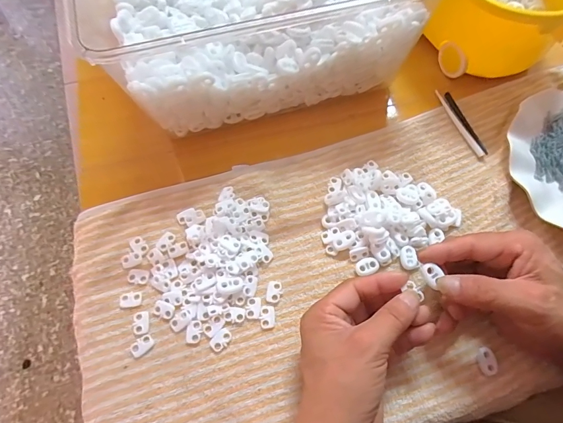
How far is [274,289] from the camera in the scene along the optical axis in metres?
0.33

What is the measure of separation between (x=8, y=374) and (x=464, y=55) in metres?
0.99

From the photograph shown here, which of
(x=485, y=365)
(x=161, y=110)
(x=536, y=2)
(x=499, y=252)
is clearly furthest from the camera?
(x=536, y=2)

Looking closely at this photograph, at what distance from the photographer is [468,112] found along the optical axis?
0.41 metres

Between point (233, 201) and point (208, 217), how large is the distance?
28 mm

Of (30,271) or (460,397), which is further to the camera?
(30,271)

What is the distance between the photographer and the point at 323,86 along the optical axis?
14.65 inches

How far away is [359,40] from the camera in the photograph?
0.32 meters

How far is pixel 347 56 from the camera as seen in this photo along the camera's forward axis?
335 millimetres

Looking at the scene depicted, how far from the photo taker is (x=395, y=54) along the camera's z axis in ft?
1.16

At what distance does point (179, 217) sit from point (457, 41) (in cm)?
34.5

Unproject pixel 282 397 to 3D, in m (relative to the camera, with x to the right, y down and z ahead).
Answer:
(0.002, 0.150, 0.299)

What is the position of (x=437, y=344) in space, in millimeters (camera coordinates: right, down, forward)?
(134, 113, 304)

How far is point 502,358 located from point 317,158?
24.9 cm

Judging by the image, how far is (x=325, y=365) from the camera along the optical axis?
241 mm

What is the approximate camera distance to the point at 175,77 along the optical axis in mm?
315

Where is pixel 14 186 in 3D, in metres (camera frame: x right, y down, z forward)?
(-0.656, -0.063, 0.984)

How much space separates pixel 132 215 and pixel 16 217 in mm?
760

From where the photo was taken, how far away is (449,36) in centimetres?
38.8

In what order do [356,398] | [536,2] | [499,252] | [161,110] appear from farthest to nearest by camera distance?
[536,2], [161,110], [499,252], [356,398]

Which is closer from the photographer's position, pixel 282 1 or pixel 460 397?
pixel 460 397

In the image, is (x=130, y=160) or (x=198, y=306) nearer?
(x=198, y=306)

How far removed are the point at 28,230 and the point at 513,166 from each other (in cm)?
102.0
